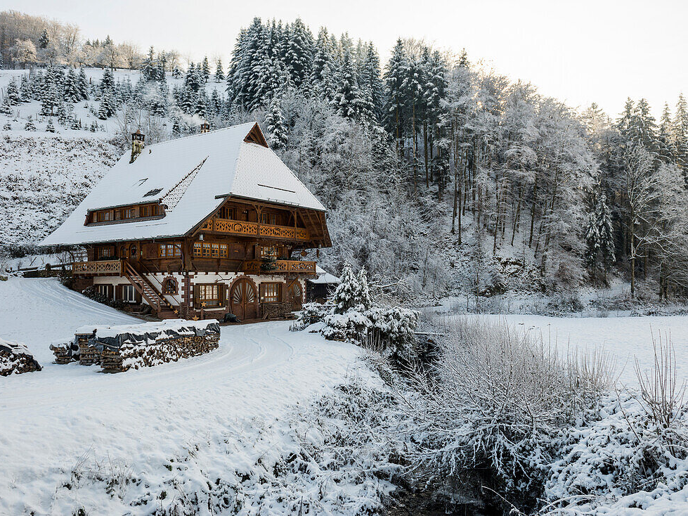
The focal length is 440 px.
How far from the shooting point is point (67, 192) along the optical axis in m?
48.3

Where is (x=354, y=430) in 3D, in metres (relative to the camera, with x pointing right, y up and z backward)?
(0.27, -4.39, -11.11)

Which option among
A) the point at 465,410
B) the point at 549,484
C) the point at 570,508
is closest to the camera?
the point at 570,508

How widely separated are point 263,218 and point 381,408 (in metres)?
18.5

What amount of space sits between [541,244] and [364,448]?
35.8 metres

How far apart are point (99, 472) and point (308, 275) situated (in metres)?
23.7

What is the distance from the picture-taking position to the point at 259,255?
27857mm

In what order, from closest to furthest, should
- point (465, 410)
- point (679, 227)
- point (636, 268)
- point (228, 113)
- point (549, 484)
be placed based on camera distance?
point (549, 484)
point (465, 410)
point (679, 227)
point (636, 268)
point (228, 113)

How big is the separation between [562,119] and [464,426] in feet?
126

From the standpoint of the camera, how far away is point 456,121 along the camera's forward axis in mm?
42932

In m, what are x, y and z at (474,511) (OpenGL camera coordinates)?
(2.62, -5.10, -8.72)

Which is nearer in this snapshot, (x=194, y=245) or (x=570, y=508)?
(x=570, y=508)

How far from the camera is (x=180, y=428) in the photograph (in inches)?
360

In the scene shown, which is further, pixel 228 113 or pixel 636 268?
pixel 228 113

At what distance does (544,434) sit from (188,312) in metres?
19.6

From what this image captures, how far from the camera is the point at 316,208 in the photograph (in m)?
28.2

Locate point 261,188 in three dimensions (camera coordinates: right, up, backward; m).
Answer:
(-4.93, 4.16, -26.38)

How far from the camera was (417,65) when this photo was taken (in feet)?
157

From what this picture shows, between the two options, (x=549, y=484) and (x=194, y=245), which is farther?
(x=194, y=245)

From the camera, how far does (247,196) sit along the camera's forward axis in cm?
2462

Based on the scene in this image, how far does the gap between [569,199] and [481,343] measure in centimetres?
3085

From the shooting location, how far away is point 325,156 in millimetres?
38495

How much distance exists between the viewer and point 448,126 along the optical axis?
43.9m
